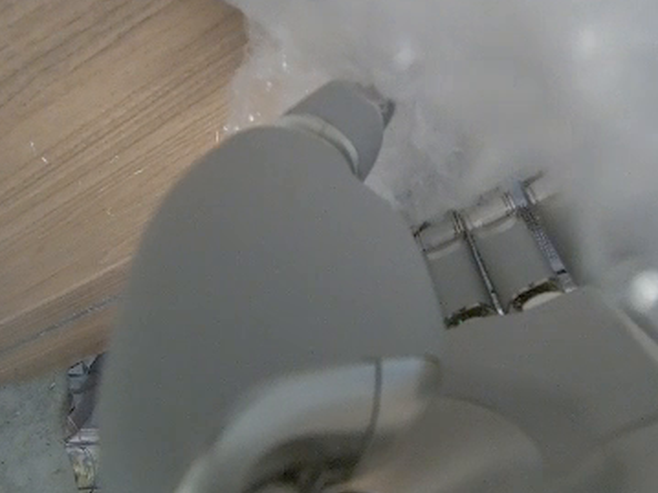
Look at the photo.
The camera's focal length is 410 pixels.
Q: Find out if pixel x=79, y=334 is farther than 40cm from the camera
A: Yes
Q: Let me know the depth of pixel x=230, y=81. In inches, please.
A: Approximately 9.8in.
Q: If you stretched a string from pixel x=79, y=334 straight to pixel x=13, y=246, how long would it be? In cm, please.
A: ~41.8cm
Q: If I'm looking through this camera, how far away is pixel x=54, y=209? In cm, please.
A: Pixel x=54, y=209 sits about 34.6cm away.
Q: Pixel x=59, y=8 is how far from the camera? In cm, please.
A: The depth is 18.7cm.
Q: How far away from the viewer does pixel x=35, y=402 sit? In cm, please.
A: The depth is 102.0cm.
